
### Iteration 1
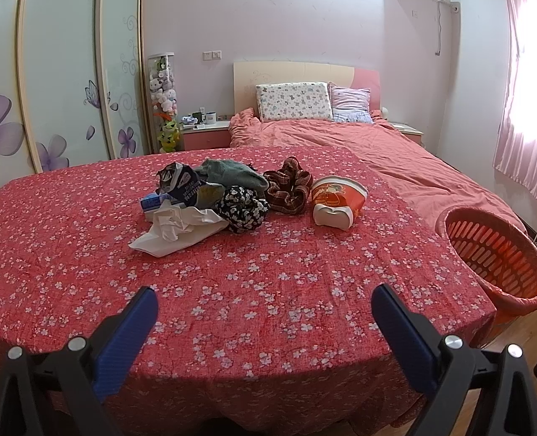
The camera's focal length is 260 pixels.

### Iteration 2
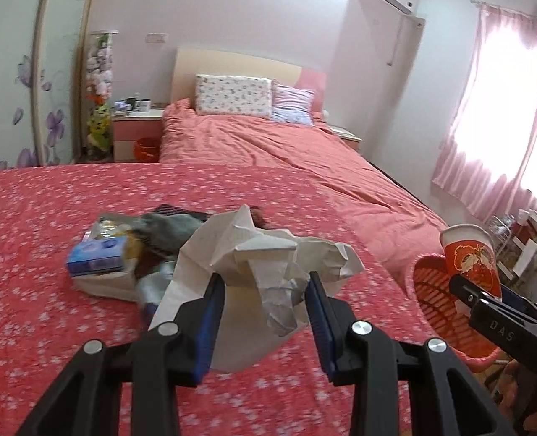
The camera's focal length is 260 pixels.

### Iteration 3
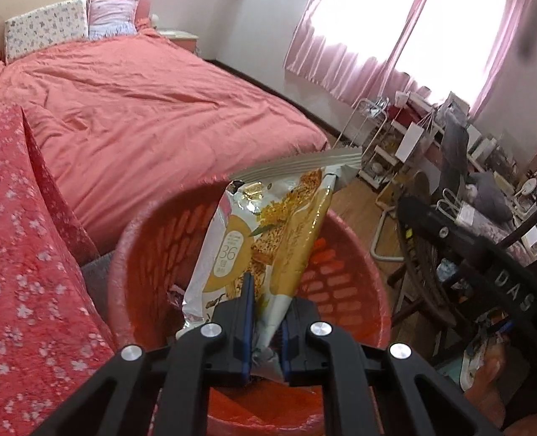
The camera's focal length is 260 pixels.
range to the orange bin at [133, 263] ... 18.4 centimeters.
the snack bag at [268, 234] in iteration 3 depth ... 12.1 centimeters.
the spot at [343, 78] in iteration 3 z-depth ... 181.6 centimeters.
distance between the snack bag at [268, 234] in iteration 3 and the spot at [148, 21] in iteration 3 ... 230.7 centimeters.
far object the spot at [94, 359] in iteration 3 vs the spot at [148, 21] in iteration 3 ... The spot at [148, 21] in iteration 3.
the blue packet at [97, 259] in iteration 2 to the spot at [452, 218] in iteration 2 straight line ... 271.8 centimeters.
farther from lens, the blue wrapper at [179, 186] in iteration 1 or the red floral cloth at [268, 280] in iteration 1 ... The blue wrapper.
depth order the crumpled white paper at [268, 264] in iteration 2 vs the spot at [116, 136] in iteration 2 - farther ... The spot at [116, 136] in iteration 2.
